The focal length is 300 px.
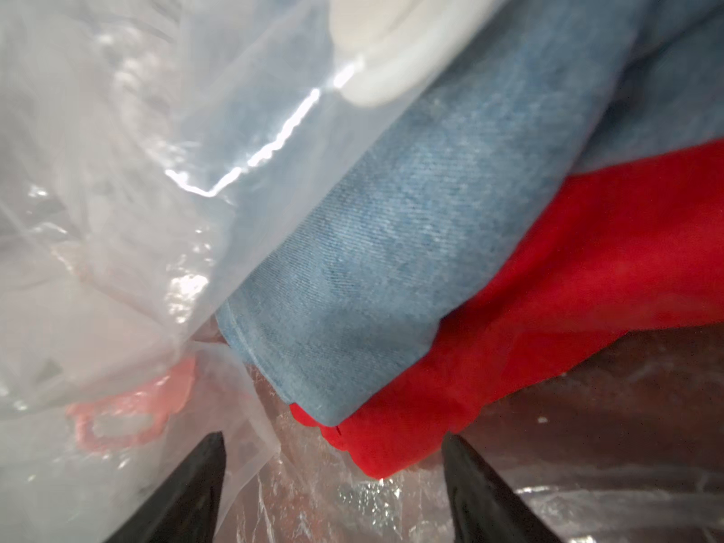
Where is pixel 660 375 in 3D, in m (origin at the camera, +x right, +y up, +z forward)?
(0.100, -0.033, 0.115)

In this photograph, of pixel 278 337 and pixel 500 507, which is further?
pixel 278 337

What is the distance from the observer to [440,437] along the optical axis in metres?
0.13

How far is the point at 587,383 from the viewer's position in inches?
4.97

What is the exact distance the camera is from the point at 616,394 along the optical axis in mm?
121

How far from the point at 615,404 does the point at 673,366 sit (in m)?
0.02

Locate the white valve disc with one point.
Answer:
[385,47]

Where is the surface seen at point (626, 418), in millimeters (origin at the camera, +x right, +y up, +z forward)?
(92, -48, 118)

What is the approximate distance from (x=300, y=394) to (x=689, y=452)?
0.438 ft

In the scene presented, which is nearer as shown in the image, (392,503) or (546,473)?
(546,473)

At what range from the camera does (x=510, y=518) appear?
0.214ft

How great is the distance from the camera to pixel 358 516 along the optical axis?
17.7 centimetres

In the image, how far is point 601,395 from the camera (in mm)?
123

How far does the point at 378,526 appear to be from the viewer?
0.17m

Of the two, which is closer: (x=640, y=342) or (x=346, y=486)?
(x=640, y=342)

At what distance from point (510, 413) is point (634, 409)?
1.57 inches

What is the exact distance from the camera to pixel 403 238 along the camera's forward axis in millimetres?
93

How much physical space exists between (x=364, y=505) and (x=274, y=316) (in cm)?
12.2
